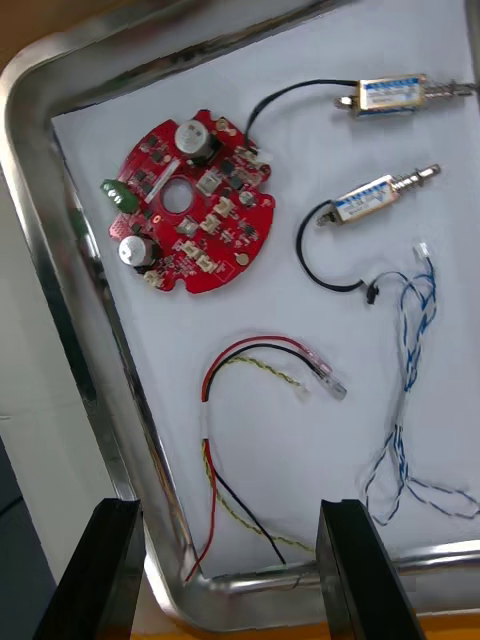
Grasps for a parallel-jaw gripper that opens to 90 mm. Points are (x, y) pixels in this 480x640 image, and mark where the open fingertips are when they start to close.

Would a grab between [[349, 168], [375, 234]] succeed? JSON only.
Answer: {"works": true}

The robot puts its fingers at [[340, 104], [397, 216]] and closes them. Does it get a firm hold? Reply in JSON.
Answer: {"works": false, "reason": "blocked"}

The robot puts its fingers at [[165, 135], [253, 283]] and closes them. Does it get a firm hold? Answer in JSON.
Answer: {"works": true}

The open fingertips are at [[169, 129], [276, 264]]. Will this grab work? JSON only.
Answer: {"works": true}

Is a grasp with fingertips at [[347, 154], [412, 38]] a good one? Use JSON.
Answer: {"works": true}

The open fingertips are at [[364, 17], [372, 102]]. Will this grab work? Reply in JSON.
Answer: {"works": false, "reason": "finger_hits_object"}

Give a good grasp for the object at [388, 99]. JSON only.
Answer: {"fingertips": [[374, 143], [377, 61]]}

